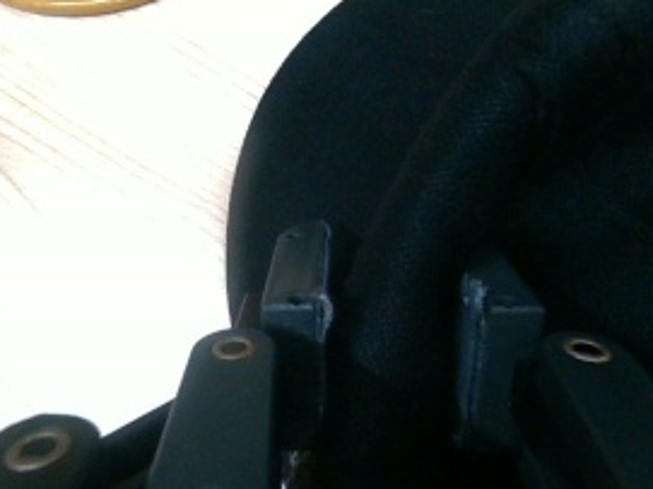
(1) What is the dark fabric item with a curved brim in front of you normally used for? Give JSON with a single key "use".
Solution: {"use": "wearing on the head"}
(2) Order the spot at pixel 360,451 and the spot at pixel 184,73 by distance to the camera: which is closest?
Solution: The spot at pixel 360,451.
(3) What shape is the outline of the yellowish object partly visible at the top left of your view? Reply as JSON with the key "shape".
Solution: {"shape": "curved"}
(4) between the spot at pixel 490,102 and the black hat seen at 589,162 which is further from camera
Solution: The black hat seen at 589,162.
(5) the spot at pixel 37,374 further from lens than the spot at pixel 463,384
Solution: Yep.
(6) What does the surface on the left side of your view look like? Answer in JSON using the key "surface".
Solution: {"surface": "pale, brightly lit surface with a wood-like grain"}
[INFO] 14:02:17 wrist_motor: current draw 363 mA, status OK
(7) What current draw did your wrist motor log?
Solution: 363 mA
